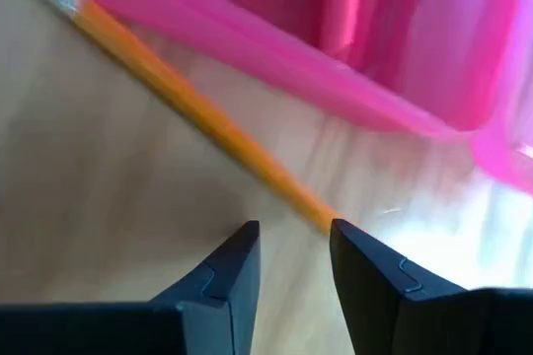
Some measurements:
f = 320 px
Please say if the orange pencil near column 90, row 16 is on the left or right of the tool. Left.
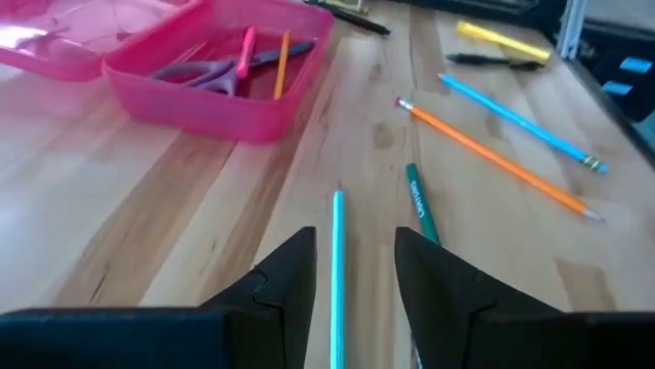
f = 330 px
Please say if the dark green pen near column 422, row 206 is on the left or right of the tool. Right.
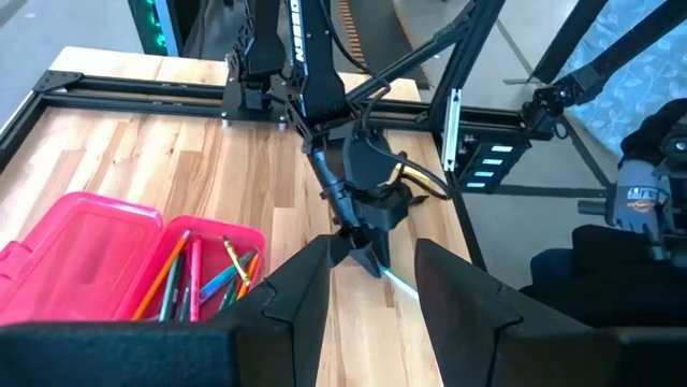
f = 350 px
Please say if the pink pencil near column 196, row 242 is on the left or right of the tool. Left.
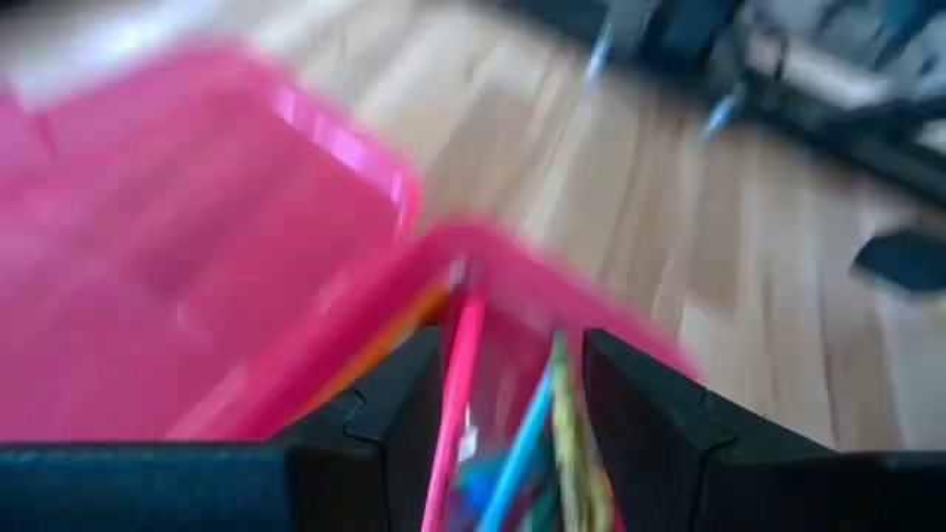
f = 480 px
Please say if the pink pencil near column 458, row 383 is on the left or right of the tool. Left.
